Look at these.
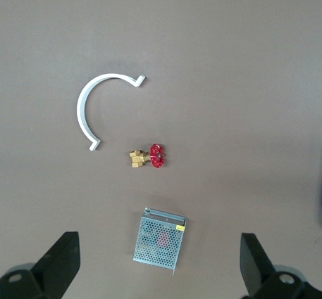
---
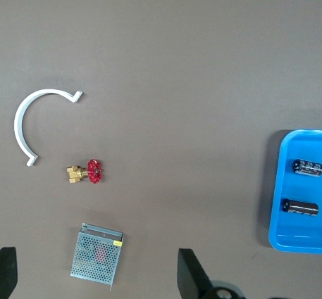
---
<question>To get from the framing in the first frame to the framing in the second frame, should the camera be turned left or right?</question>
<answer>Right.</answer>
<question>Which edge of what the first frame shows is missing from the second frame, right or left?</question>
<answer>Left.</answer>
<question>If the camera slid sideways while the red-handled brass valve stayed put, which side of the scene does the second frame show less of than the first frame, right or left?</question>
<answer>Left.</answer>
